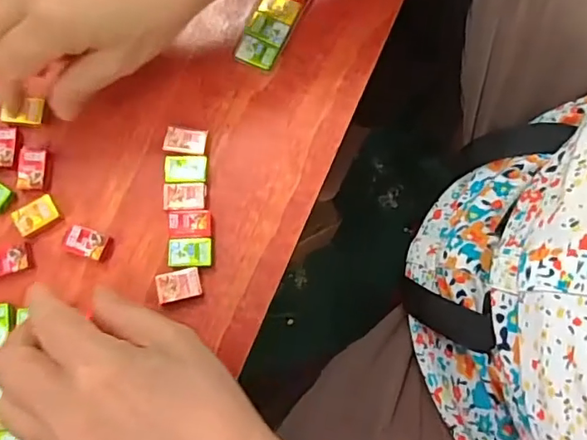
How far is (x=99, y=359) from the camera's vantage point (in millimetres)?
213

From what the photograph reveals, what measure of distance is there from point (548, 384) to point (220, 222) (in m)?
0.20

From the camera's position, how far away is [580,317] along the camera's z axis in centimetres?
23.7

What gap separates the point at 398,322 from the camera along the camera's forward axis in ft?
1.43

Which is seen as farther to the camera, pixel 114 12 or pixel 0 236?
pixel 0 236

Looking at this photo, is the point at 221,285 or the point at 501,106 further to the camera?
the point at 501,106

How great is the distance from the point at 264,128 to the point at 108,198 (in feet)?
0.35

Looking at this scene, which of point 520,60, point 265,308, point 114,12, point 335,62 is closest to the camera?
point 114,12

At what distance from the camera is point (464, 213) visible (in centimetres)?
37.0

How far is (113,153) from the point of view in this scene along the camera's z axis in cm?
33.1

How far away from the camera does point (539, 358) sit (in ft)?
0.83

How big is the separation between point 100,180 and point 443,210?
0.26 m

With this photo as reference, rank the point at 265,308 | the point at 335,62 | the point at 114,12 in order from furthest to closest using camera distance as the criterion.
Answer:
1. the point at 335,62
2. the point at 265,308
3. the point at 114,12

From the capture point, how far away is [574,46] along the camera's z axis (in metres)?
0.45

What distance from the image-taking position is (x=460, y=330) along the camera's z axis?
1.140ft

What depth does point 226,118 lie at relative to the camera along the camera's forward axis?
1.104ft

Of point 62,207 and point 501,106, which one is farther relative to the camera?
point 501,106

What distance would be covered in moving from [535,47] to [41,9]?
394 mm

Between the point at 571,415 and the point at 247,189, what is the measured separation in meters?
0.21

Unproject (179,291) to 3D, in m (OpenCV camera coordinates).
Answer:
(-0.066, 0.042, 0.306)

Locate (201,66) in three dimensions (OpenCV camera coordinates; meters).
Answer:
(-0.061, -0.102, 0.347)

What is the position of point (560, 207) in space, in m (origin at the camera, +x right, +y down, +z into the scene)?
(0.133, -0.006, 0.261)

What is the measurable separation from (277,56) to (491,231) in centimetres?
18.5
